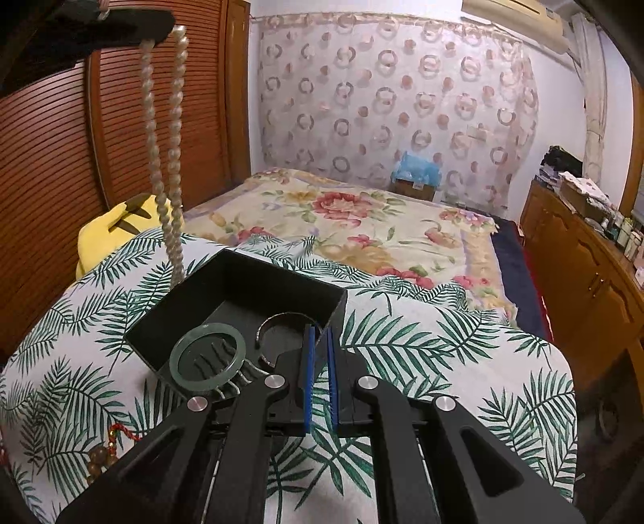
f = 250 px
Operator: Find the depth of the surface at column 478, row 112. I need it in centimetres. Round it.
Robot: 125
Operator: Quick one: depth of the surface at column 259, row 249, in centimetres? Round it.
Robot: 76
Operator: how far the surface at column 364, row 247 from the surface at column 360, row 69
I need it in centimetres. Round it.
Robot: 156
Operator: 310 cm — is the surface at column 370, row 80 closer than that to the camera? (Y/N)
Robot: Y
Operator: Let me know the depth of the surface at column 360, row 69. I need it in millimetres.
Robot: 1394
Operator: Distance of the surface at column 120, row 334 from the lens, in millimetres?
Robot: 202
